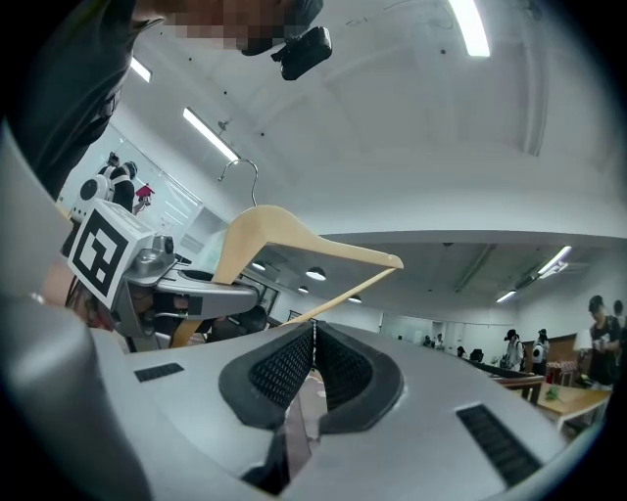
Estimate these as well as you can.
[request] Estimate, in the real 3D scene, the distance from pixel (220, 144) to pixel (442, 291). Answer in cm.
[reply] 763.3 centimetres.
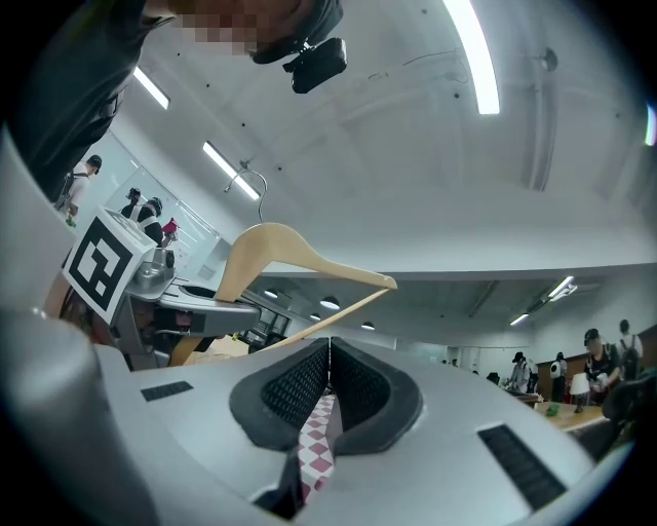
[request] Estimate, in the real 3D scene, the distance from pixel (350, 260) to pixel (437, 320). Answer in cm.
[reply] 547.5 centimetres.
